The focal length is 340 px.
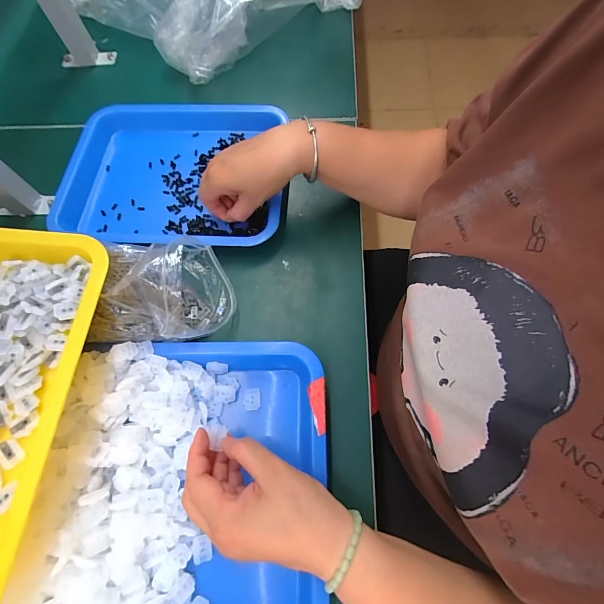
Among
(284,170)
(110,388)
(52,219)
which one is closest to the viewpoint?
(110,388)

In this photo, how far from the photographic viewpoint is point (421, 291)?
0.937 ft

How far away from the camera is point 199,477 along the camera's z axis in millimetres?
253

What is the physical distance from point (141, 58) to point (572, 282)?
734 mm

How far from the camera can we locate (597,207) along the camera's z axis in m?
0.207

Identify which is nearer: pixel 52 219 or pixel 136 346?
pixel 136 346

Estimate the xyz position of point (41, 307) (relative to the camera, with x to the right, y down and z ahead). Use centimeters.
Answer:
(-23.2, 0.5, 30.0)

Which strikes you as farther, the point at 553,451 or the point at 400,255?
the point at 400,255

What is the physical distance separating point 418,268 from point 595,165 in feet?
0.419

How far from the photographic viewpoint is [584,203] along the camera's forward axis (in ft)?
0.694

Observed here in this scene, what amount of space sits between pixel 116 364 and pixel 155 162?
306mm

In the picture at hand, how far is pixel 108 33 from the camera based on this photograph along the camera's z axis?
613 millimetres

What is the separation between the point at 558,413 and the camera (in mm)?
189

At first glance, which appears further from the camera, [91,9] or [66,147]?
[91,9]

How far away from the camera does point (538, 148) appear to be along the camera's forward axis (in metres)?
0.225

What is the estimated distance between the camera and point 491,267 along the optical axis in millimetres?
246

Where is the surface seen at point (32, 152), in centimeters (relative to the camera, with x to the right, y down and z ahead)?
(-42.5, -23.6, 53.2)

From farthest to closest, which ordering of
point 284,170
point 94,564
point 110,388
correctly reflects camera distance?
point 284,170, point 110,388, point 94,564

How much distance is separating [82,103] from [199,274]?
17.74 inches

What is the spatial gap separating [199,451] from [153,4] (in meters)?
0.778

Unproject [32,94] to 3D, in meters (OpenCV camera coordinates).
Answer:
(-0.452, -0.348, 0.564)

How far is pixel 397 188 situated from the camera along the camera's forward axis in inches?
14.73

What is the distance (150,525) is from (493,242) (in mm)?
361
